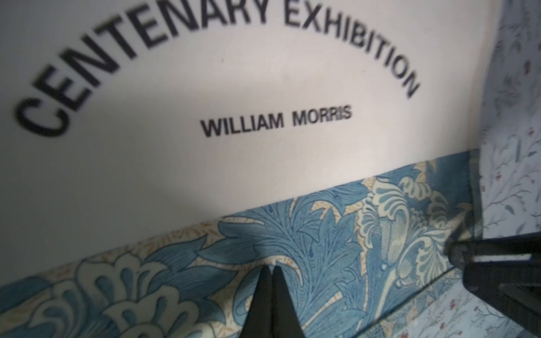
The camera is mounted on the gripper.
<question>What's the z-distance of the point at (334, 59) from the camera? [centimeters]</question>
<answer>8.7 cm.</answer>
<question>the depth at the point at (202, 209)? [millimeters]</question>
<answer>94 mm.</answer>
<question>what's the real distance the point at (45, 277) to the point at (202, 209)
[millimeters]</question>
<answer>63 mm.</answer>
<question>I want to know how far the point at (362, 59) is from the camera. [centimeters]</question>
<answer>9.1 cm.</answer>
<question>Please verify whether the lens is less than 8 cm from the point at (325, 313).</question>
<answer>No.</answer>
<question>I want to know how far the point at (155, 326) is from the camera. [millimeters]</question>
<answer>89 mm.</answer>
